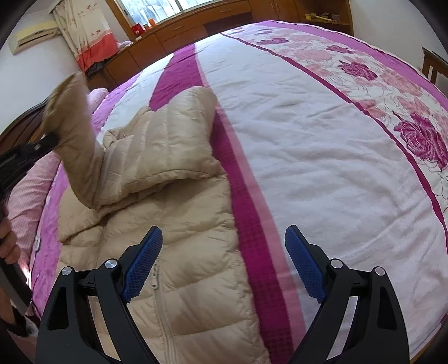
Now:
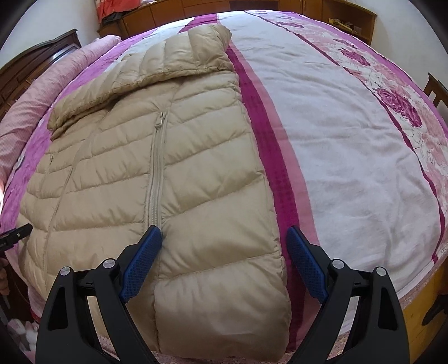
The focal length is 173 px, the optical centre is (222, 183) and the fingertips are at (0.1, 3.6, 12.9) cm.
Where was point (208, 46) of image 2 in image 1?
[190, 136]
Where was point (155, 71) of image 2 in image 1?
[139, 176]
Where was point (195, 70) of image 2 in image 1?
[180, 178]
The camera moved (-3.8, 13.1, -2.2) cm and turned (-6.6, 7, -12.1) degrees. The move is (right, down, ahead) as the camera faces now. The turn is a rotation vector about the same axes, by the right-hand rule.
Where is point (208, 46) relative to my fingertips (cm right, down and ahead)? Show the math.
Match in image 1: (190, 136)
Lens distortion: too large to triangulate
Depth ≈ 20.4 cm
Right of the camera ≈ -2.1 cm
Down from the camera ≈ -20.9 cm
From the fingertips = (right, down, depth) - fingertips = (-2.1, -20.9, 20.4) - (0.1, 3.6, 12.9) = (-2.2, -24.5, 7.5) cm
Between the fingers? no
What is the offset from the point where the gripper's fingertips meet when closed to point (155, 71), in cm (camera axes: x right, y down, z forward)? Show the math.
Match in image 1: (139, 176)
Lens distortion: too large to triangulate
Depth ≈ 21.0 cm
Right of the camera ≈ -10.3 cm
Down from the camera ≈ -17.1 cm
From the fingertips = (right, down, depth) - fingertips = (-10.3, -17.1, 21.0) - (0.1, 3.6, 12.9) = (-10.4, -20.7, 8.1) cm
Between the fingers? no
